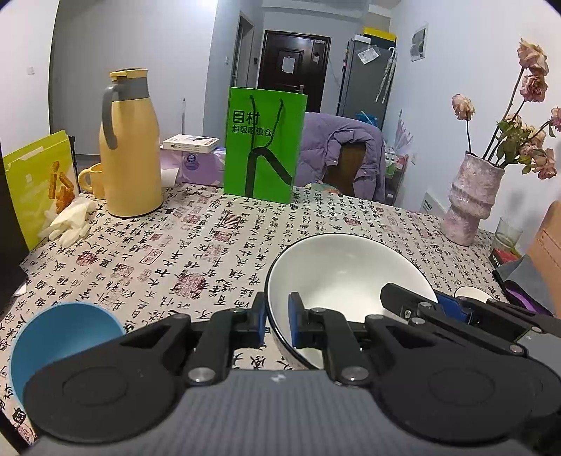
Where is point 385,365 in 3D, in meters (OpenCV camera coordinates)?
(0.032, 0.040, 0.068)

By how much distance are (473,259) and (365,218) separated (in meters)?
0.328

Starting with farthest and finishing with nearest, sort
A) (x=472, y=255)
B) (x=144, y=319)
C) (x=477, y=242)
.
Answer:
1. (x=477, y=242)
2. (x=472, y=255)
3. (x=144, y=319)

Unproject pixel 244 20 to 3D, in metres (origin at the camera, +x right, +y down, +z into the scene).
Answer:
(-0.514, -3.137, 2.899)

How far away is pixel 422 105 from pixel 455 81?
54.3 cm

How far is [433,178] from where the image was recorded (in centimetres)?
149.3

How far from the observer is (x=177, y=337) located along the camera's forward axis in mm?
78

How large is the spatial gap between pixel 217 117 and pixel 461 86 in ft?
9.245

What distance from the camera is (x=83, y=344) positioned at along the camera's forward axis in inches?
8.77

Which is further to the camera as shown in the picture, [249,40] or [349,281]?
[249,40]

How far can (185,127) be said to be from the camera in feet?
8.918

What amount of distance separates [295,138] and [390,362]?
1.935ft

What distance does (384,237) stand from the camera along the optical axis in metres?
0.594

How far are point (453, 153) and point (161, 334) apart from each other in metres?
1.669

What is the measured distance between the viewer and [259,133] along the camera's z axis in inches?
23.49

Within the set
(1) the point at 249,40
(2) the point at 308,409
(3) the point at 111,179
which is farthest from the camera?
(1) the point at 249,40

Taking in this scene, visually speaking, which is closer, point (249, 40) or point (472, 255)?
point (472, 255)

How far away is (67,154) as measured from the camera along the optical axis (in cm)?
45.2

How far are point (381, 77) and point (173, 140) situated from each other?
2912mm

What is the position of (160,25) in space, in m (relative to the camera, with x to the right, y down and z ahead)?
(-1.369, -2.403, 2.071)

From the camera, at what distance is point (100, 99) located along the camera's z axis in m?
2.563

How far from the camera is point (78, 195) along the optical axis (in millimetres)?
519

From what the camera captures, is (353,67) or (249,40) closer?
(353,67)
